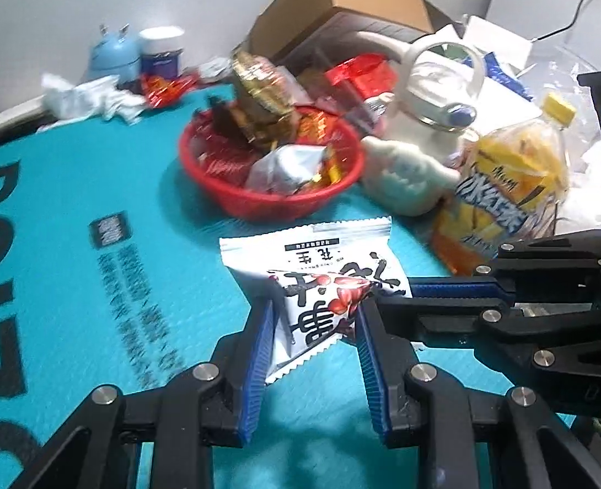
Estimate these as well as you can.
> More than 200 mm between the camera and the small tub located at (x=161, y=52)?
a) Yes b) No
a
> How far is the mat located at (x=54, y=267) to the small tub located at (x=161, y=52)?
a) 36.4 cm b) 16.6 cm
a
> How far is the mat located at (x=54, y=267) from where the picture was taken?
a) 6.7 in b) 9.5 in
b
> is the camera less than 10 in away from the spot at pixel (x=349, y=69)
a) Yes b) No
b
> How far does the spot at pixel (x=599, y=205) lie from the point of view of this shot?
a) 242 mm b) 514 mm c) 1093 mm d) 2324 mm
a
